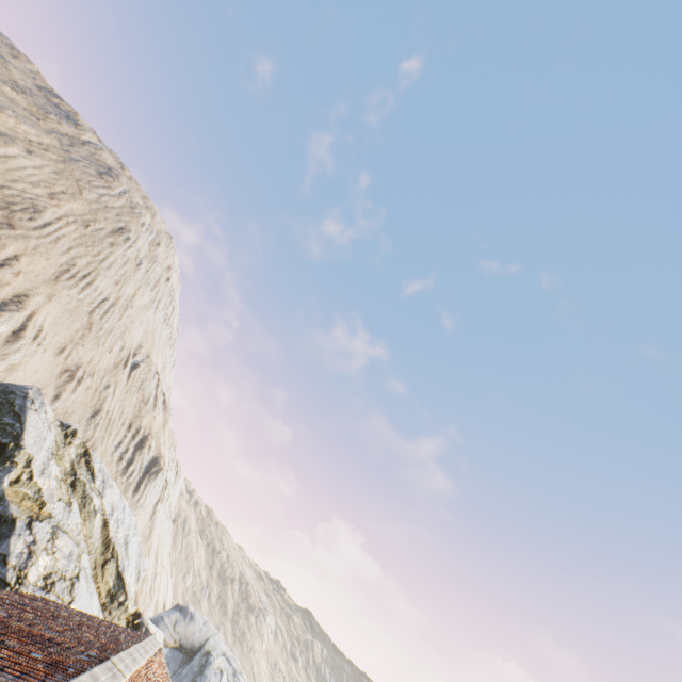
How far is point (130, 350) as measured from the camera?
1978 inches

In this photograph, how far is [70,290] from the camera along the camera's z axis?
39375mm

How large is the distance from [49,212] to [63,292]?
382 inches

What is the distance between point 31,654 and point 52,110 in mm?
77660

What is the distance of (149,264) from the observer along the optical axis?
2472 inches

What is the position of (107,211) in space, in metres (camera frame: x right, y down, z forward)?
(-36.33, -20.11, 52.97)

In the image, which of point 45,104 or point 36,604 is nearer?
point 36,604

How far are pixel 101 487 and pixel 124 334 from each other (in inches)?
1510

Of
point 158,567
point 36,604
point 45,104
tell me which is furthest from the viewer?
point 45,104

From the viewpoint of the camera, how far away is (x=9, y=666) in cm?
404

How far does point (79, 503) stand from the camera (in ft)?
51.8

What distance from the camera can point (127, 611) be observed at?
16234 millimetres

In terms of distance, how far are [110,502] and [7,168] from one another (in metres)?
40.1

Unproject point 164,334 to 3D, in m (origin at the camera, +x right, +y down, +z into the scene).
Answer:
(-35.91, -1.41, 69.44)

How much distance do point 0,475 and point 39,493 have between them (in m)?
1.55

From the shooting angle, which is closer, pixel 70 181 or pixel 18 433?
pixel 18 433

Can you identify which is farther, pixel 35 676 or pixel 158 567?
pixel 158 567

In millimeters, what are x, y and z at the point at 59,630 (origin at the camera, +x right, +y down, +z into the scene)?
(-5805, 5959, 7023)

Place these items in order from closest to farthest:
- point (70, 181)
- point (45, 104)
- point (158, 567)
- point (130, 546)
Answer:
point (130, 546) < point (158, 567) < point (70, 181) < point (45, 104)

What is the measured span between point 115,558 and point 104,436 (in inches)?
1016

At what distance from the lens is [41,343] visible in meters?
32.5

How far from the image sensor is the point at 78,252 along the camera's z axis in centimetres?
4272

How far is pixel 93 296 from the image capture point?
43.5 m
